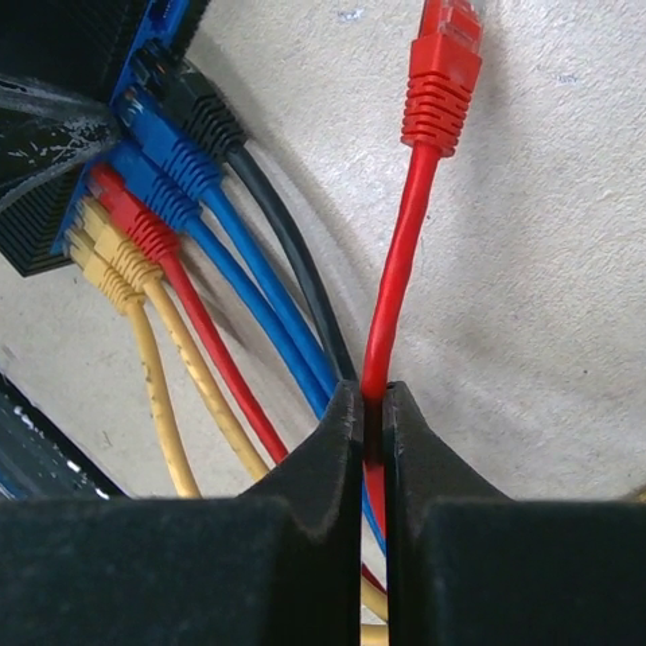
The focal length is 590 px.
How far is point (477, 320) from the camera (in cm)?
15.8
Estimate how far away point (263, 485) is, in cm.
8.3
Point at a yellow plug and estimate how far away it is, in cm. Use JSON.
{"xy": [115, 248], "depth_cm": 18.4}
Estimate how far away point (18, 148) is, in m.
0.145
